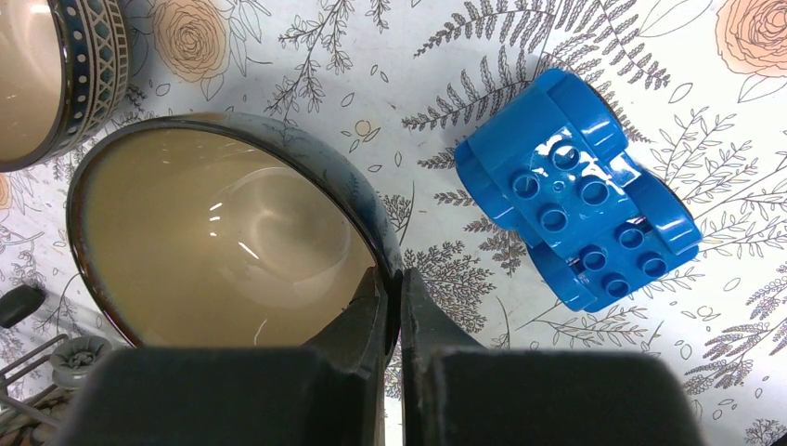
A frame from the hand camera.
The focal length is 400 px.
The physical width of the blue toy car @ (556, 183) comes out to 5 cm.
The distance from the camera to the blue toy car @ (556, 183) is 14 cm.
